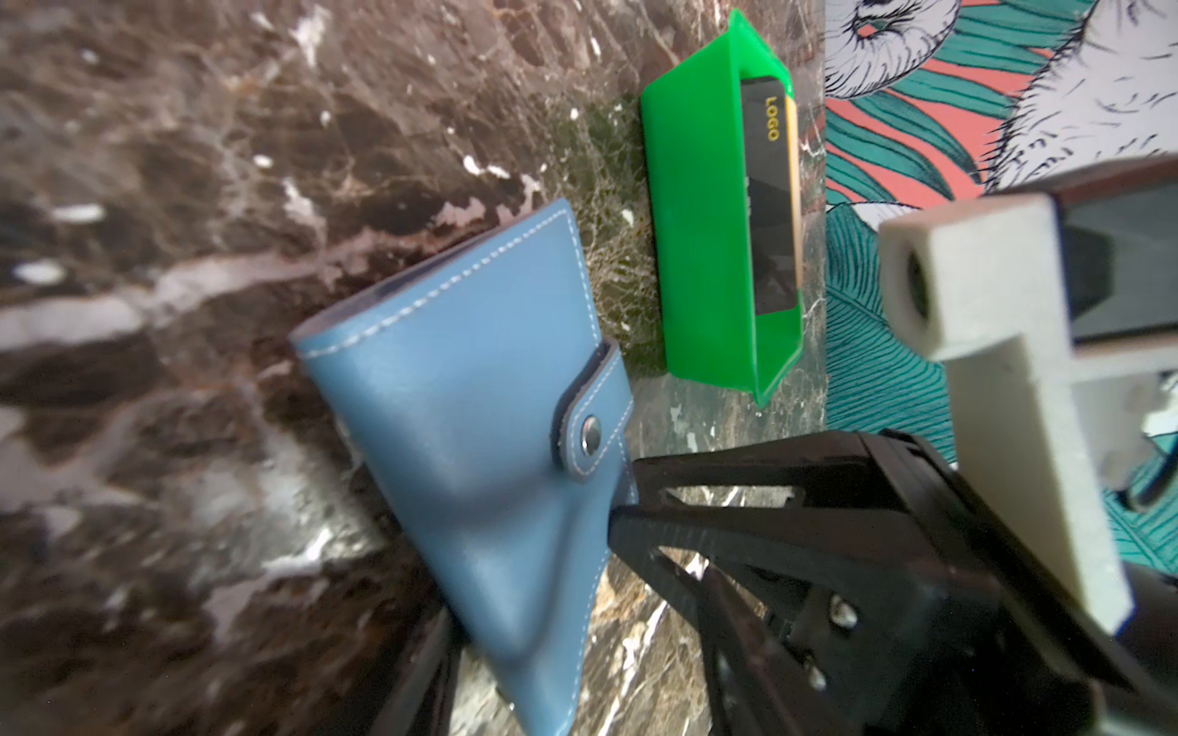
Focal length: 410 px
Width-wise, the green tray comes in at 6 centimetres.
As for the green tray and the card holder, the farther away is the green tray.
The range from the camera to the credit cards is 17 centimetres.
